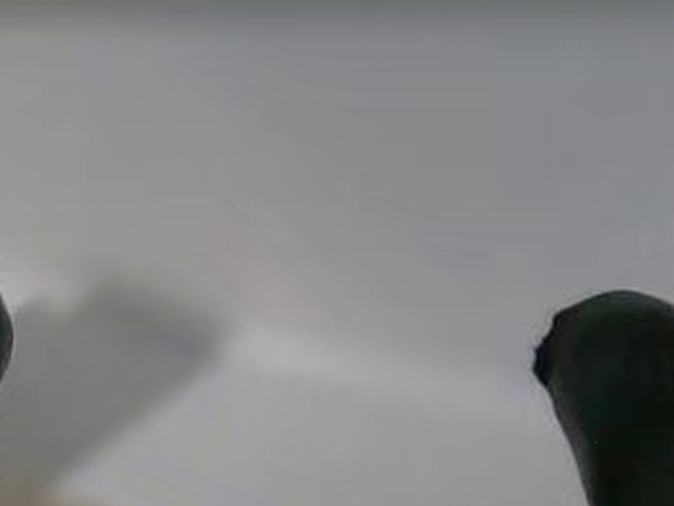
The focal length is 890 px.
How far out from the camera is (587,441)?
0.314 feet

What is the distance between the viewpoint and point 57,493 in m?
0.253

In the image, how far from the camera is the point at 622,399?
89 mm

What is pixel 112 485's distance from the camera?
25.2cm

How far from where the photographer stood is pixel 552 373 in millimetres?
106
